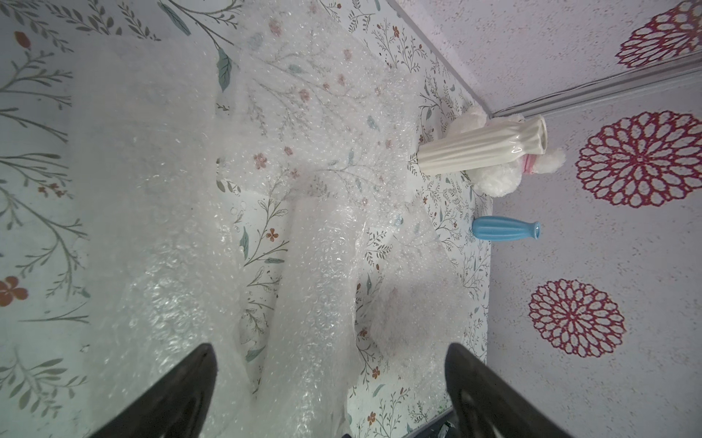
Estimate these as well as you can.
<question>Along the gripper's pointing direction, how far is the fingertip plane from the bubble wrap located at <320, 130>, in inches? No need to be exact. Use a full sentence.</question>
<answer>Only counting the approach direction, the bubble wrap located at <320, 130> is forward of the fingertip plane by 10 in.</answer>
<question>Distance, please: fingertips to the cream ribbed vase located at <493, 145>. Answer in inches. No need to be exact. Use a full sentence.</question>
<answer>Right now, the cream ribbed vase located at <493, 145> is 16 in from the gripper tips.</answer>
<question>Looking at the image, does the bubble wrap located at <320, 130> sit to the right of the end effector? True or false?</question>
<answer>False</answer>
